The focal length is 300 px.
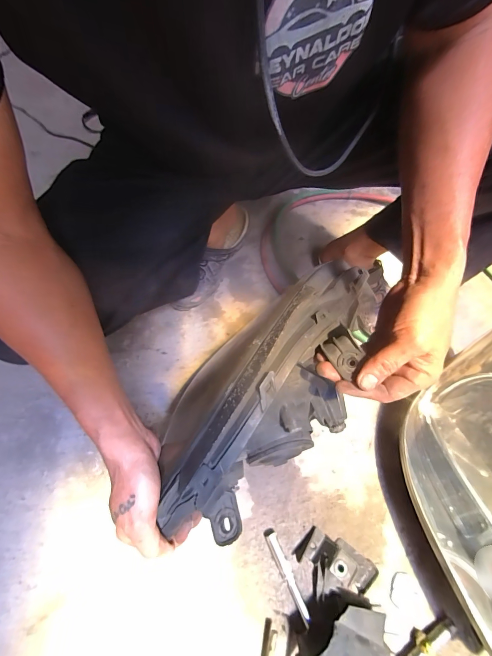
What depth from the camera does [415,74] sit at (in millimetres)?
291

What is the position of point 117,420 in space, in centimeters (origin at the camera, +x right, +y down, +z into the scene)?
(-12.8, 9.2, 29.7)

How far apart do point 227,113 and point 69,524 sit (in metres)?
0.605

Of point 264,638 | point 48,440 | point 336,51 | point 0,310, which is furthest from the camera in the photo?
point 48,440

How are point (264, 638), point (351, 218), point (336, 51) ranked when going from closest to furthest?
point (336, 51), point (264, 638), point (351, 218)

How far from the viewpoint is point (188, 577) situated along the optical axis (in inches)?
18.01

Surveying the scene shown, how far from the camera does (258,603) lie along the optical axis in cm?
43.2

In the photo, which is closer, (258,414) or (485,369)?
(258,414)

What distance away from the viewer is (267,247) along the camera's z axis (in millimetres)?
710

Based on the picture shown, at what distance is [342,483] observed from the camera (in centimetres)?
49.6

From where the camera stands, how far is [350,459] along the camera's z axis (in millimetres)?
512

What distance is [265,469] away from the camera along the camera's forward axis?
50.5 cm

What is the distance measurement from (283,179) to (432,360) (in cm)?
32.8

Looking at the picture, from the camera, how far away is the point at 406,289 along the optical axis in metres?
0.286

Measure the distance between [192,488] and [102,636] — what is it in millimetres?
347

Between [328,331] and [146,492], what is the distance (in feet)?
0.811

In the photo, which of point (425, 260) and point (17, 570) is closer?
point (425, 260)

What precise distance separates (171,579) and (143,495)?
11.44 inches

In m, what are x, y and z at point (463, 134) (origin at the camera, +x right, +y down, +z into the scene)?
(0.197, -0.175, 0.269)

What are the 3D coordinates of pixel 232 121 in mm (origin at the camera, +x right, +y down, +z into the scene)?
(-12, -175, 252)

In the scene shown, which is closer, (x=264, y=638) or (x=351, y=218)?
(x=264, y=638)

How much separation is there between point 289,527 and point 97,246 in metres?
0.505

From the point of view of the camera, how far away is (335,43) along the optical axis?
0.676ft
